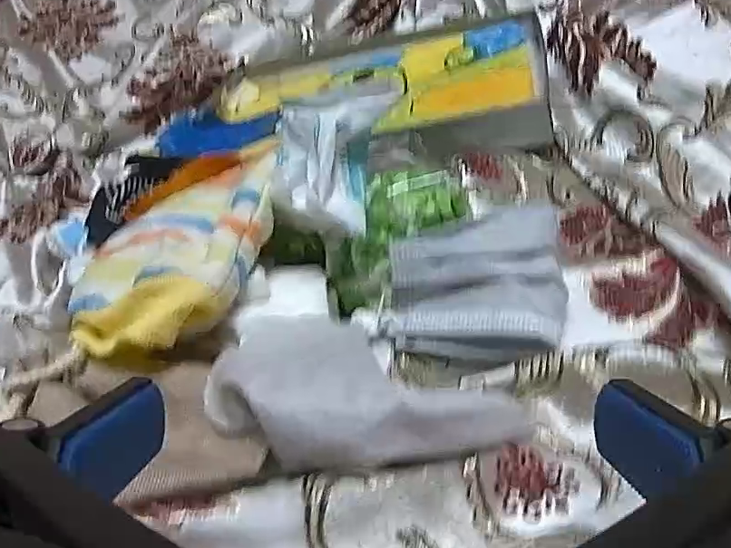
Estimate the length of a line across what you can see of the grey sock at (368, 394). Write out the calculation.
Actual size ≈ 12.6 cm
Edge pixels: (204, 394), (506, 394)
Size in pixels = 506 − 204 = 302 px
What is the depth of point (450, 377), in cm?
30.9
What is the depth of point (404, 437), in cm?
23.7
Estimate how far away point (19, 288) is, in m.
0.449
